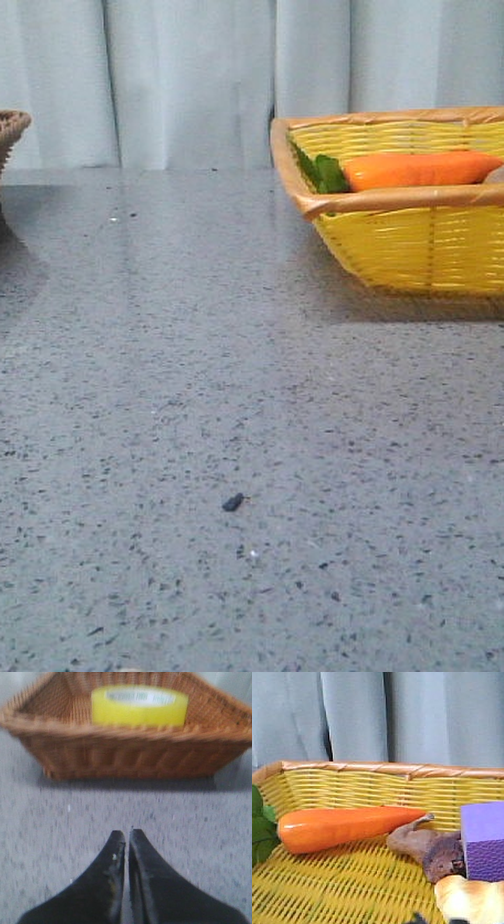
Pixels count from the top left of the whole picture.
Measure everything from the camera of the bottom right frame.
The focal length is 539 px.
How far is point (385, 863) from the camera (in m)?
0.50
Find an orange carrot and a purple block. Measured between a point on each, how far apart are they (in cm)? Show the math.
Orange carrot: at (347, 826), depth ≈ 50.5 cm
Purple block: at (499, 839), depth ≈ 41.8 cm
Offset across the image ≈ 13.1 cm
Depth offset = 50.5 - 41.8 = 8.7 cm
Straight-line distance = √(offset across the image² + depth offset²) = √(13.1² + 8.7²) = 15.7 cm
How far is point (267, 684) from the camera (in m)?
0.68
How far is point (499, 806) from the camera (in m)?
0.46
